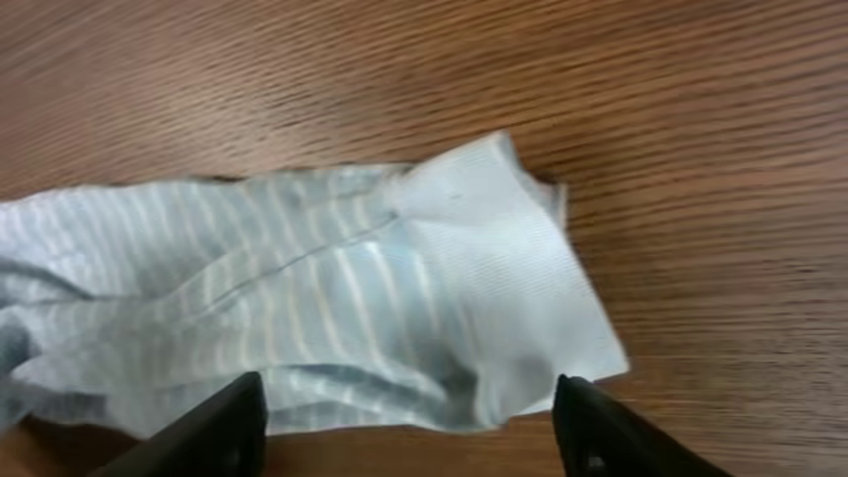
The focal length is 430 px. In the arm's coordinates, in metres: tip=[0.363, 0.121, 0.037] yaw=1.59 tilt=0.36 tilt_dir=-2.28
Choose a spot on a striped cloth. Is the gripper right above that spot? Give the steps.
Striped cloth: pixel (375, 282)
Spot straight below the gripper: (455, 325)
Gap right in the image ≈ -0.027 m
Gap up in the image ≈ 0.012 m
Image right, in the arm's axes = (cos(yaw), sin(yaw)) = (cos(1.59), sin(1.59)) = (-0.019, 1.000)
Image up, in the arm's axes = (-sin(yaw), cos(yaw)) = (-1.000, -0.019)
Move = gap right × image right + gap up × image up = -0.027 × (-0.019, 1.000) + 0.012 × (-1.000, -0.019) = (-0.011, -0.027) m
New position = tip + move = (0.363, 0.121) + (-0.011, -0.027) = (0.352, 0.094) m
Length of the move = √((-0.011)² + (-0.027)²) = 0.029 m
Lined up (within 0.02 m)? 0.029 ≥ 0.02, so no
